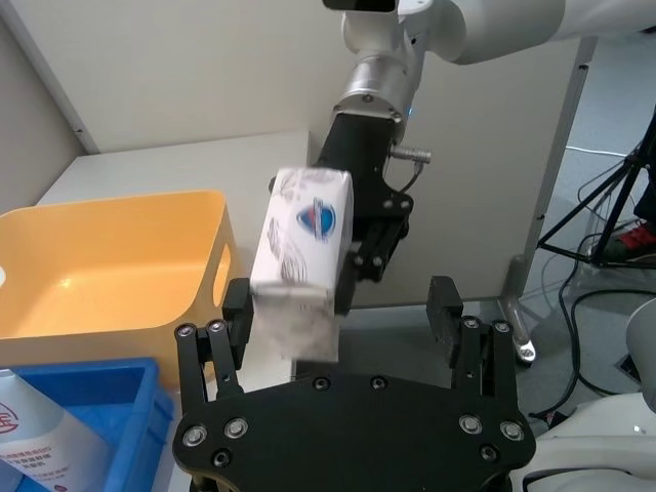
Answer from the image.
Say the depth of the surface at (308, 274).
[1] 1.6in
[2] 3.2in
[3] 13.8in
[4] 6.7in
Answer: 4
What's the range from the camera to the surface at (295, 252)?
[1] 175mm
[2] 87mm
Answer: 1
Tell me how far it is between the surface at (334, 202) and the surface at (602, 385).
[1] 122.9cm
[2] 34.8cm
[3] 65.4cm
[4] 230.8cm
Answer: 1
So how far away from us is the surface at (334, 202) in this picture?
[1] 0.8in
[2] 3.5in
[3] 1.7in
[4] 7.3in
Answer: 4
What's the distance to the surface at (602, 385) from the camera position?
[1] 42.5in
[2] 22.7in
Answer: 1
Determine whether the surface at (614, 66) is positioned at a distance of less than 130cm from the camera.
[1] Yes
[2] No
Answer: 2
